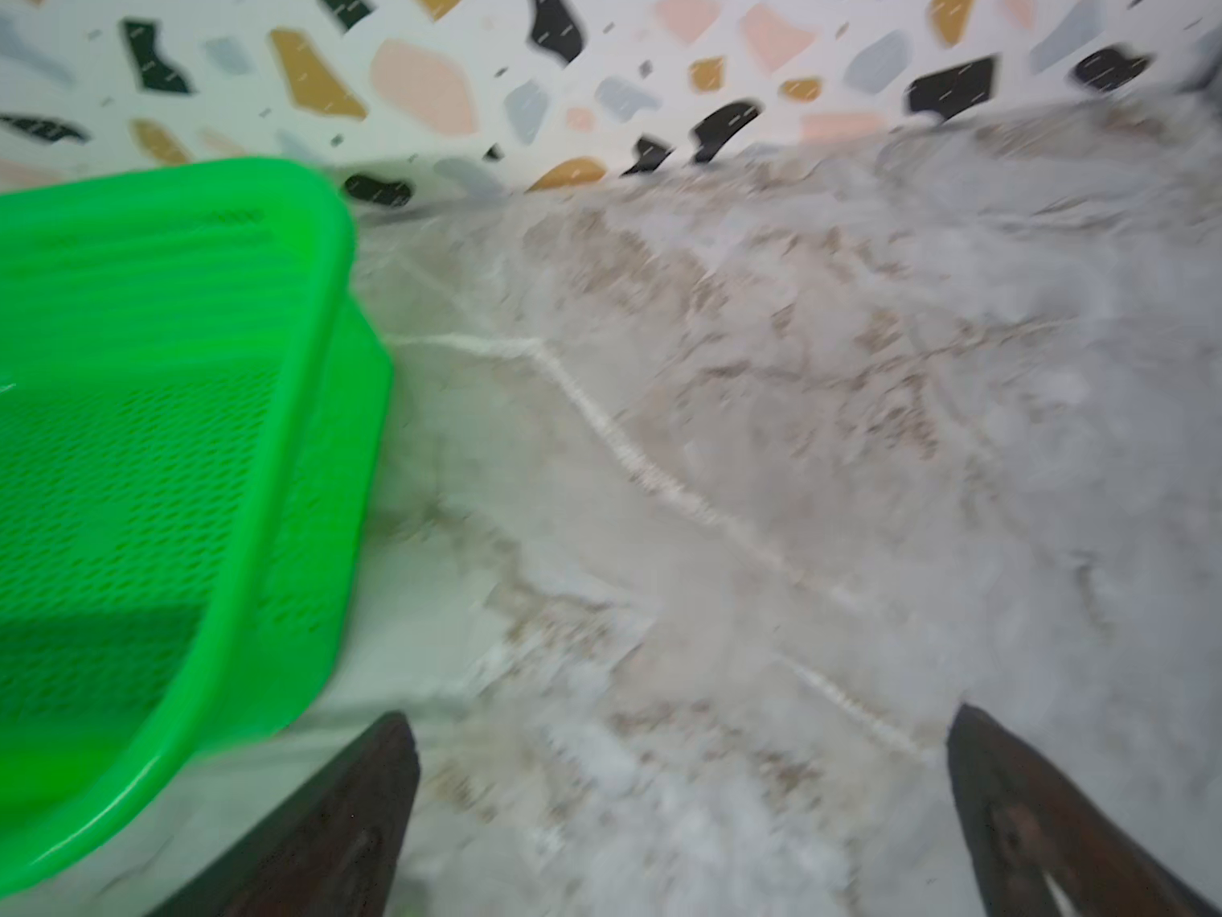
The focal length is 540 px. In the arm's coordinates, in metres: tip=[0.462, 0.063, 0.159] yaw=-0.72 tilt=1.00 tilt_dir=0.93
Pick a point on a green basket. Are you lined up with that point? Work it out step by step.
Green basket: at (156, 362)
Spot straight below the gripper: (726, 761)
Gap right in the image: about -0.342 m
Gap up in the image: about 0.193 m
Image right, in the arm's axes = (cos(yaw), sin(yaw)) = (cos(-0.72), sin(-0.72)) = (0.752, -0.659)
Image up, in the arm's axes = (-sin(yaw), cos(yaw)) = (0.659, 0.752)
Move = gap right * image right + gap up * image up = -0.342 * (0.752, -0.659) + 0.193 * (0.659, 0.752) = (-0.130, 0.371) m
New position = tip + move = (0.462, 0.063) + (-0.130, 0.371) = (0.332, 0.434) m
Distance to move = sqrt((-0.130)^2 + 0.371^2) = 0.393 m
Lined up (within 0.02 m)? 0.393 >= 0.02, so no
